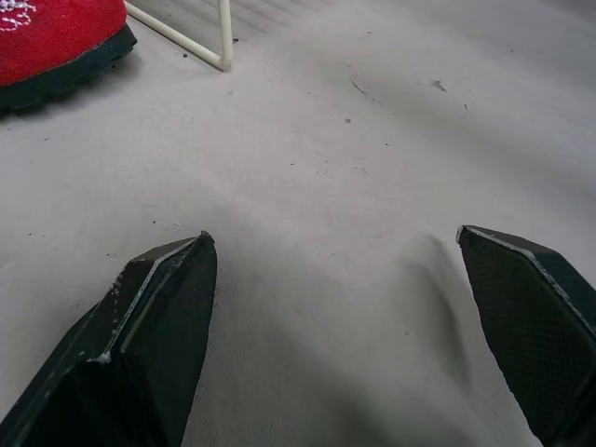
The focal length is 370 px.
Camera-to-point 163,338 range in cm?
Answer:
6.4 cm.
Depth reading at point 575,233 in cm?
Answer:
12.0 cm.
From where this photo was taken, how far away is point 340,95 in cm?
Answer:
15.7 cm.
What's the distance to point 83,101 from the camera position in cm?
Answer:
14.1 cm.
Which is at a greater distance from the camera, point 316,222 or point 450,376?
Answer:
Point 316,222.
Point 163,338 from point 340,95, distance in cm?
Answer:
12.6 cm.
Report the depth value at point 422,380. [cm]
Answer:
9.2 cm.
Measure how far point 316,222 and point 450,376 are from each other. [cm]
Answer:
5.7 cm.
